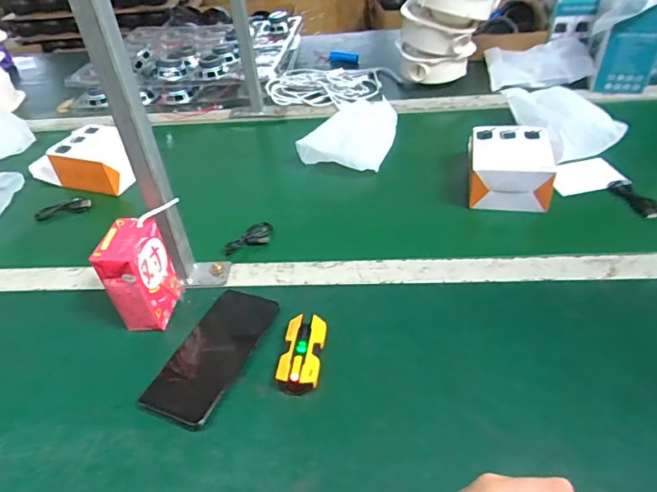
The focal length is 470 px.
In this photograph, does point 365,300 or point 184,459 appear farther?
point 365,300

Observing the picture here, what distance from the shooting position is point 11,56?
1.297 metres

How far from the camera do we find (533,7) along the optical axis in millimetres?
1081

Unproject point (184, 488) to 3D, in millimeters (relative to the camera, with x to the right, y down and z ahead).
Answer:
(-120, 202, 391)

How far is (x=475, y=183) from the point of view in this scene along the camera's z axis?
62.6cm

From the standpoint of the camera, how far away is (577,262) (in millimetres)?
538

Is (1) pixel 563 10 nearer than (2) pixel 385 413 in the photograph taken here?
No

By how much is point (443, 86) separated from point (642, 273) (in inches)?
23.51

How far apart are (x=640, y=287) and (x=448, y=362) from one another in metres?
0.242

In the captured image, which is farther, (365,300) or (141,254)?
(365,300)

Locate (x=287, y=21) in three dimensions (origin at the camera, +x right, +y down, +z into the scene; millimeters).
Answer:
(-101, -557, 1161)

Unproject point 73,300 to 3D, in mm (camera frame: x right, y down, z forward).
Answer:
(-309, 66, 567)

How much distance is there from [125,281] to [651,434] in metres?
0.486

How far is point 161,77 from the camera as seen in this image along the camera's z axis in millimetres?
972

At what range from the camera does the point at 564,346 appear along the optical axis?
456mm

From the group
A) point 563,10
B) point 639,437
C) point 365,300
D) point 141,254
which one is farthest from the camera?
point 563,10

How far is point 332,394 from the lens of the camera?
44.3 centimetres

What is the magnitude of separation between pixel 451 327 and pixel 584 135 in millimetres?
429

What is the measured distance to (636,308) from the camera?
49.6 cm

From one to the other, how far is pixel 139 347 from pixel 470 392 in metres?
0.343

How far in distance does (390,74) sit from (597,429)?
0.808 meters

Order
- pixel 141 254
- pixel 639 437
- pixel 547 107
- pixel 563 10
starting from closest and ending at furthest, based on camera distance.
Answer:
1. pixel 639 437
2. pixel 141 254
3. pixel 547 107
4. pixel 563 10

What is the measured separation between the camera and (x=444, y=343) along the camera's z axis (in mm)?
472
